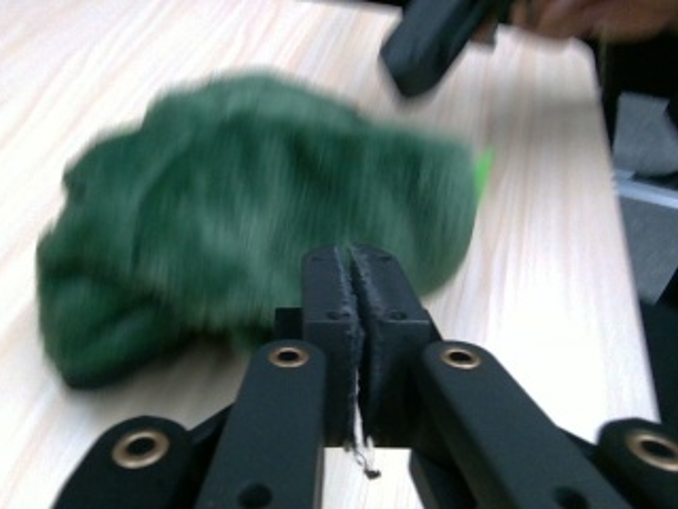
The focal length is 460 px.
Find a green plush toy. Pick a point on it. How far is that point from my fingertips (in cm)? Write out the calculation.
Where the fingertips would meet: at (344, 285), depth ≈ 11.4 cm
Green plush toy: at (257, 174), depth ≈ 15.3 cm
Forward = object depth - fingertip depth = 15.3 - 11.4 = 3.9 cm
Right of the fingertips ≈ -2.5 cm
Down from the fingertips ≈ -3.4 cm
Total distance = sqrt(forward^2 + right^2 + down^2) = sqrt(3.9^2 + (-2.5)^2 + (-3.4)^2) = 5.7 cm
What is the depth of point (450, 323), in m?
0.20
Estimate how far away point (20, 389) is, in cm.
17.5
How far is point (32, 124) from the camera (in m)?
0.28
